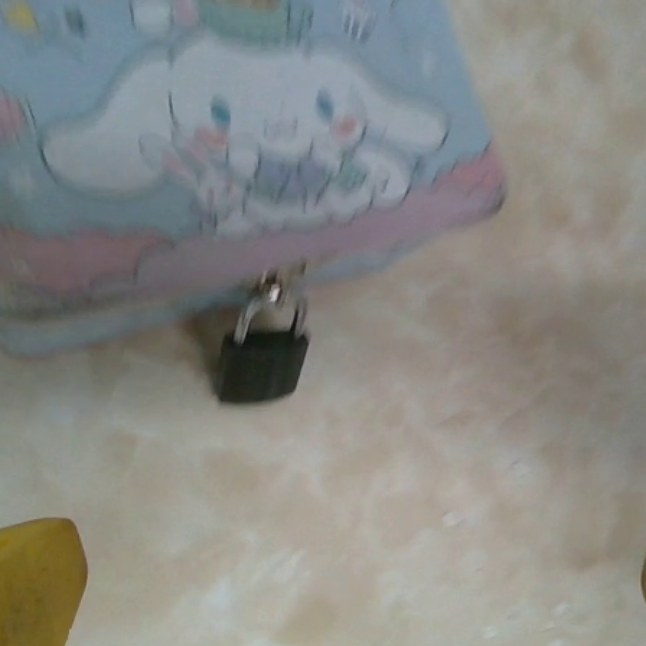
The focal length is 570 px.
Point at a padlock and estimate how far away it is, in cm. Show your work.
Position in the image: (258, 369)
Opposite edges: (225, 337), (304, 359)
Apparent span = √((304 − 225)² + (359 − 337)²) = 82 px
Real span ≈ 3.1 cm
Distance = focal length × real span / apparent span = 570 × 3.1 / 82 = 21.5 cm
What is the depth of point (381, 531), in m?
0.243
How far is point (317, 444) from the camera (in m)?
0.236
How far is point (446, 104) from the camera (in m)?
0.202
